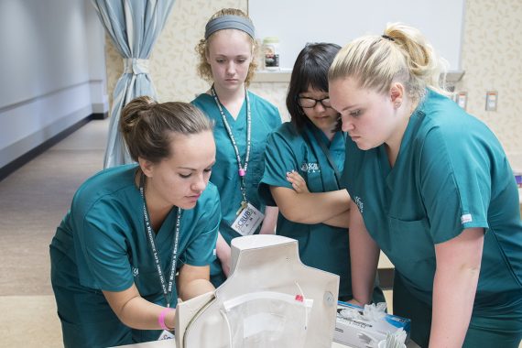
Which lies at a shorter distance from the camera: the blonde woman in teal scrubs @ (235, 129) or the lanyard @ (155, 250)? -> the lanyard
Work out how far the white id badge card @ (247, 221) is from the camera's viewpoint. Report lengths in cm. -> 273.1 cm
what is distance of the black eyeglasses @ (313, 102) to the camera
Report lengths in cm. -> 241.1 cm
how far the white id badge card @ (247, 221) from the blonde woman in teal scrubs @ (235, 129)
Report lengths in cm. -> 31.7 cm
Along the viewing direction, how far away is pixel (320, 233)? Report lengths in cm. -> 251.9 cm
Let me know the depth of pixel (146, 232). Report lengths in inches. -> 90.4 in
